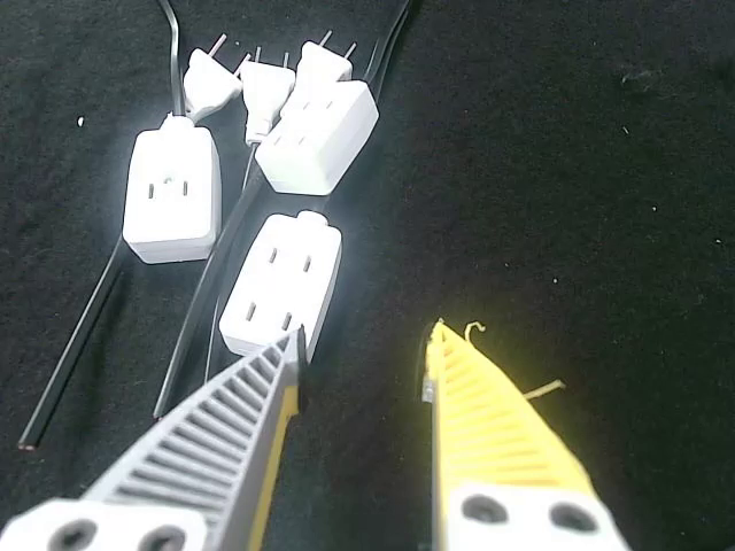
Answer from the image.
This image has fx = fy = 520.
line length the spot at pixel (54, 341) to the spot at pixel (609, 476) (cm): 18.8
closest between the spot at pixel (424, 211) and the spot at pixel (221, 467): spot at pixel (221, 467)
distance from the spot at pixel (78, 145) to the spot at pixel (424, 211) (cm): 14.6
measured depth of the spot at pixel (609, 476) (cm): 16.6
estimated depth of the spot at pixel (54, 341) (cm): 17.8
